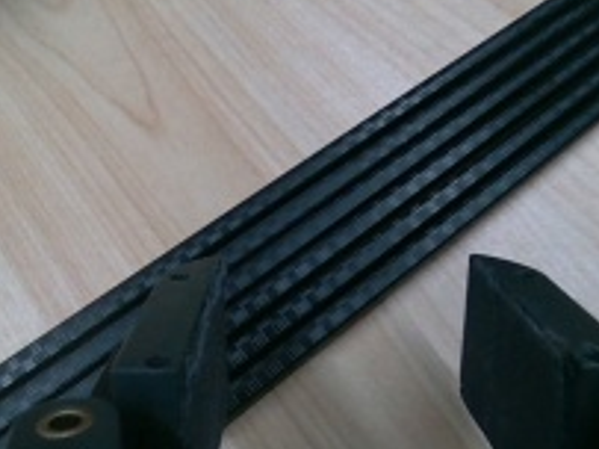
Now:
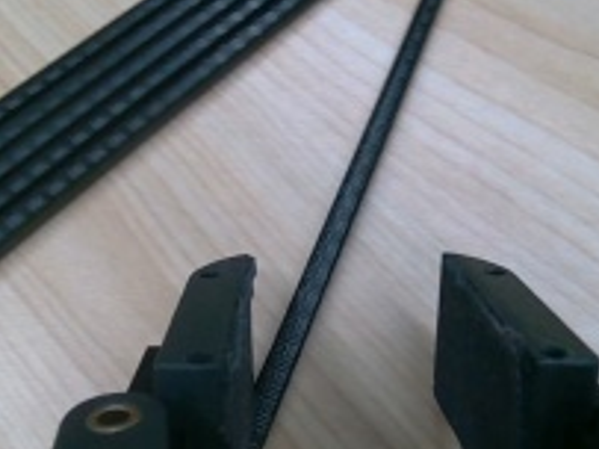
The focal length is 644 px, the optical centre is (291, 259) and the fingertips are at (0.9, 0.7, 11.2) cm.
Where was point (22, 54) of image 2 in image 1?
[271, 139]
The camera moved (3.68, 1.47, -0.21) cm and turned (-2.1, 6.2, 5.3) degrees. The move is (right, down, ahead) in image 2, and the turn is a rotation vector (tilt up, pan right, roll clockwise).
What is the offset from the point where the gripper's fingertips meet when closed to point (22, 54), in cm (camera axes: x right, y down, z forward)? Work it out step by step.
Match in image 1: (271, 139)
Lens distortion: small
Without the rotation = (271, 139) rotated by (2.1, -6.2, -5.3) degrees = (188, 119)
Shift in x = 188 - 22 = 166 px
Pixels from centre = 188 - 291 = -103 px
Depth = (focal length * move right - pixels from centre * move ahead) / shift = (644 * 3.68 - (-103) * (-0.21)) / 166 = (2369.92 - 21.63) / 166 = 2348.29 / 166 = 14.1 cm
Right of the camera = (x - centre x) * depth / focal length = (22 - 291) * 14.1 / 644 = -5.9 cm
Down from the camera = (y - centre y) * depth / focal length = (54 - 259) * 14.1 / 644 = -4.5 cm
Offset = (right, down, depth) - fingertips = (-5.9, -4.5, 14.1) - (0.9, 0.7, 11.2) = (-6.8, -5.2, 2.9) cm
Would closing now pinch that exact spot? no
